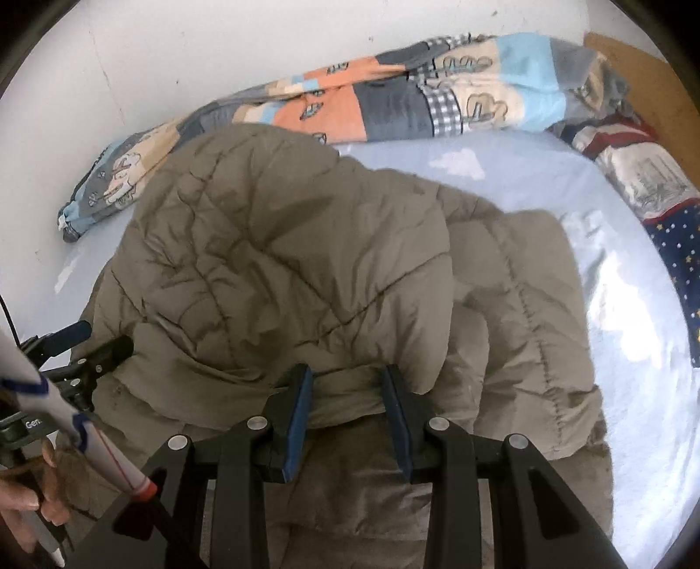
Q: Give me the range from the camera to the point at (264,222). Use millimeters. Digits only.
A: 155
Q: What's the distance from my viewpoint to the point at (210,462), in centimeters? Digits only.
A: 6.2
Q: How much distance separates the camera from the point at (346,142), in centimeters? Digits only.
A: 41.6
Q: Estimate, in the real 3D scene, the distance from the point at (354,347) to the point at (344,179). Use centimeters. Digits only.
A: 10.2
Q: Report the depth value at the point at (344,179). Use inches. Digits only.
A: 6.1
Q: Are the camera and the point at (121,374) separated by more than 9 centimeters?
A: yes
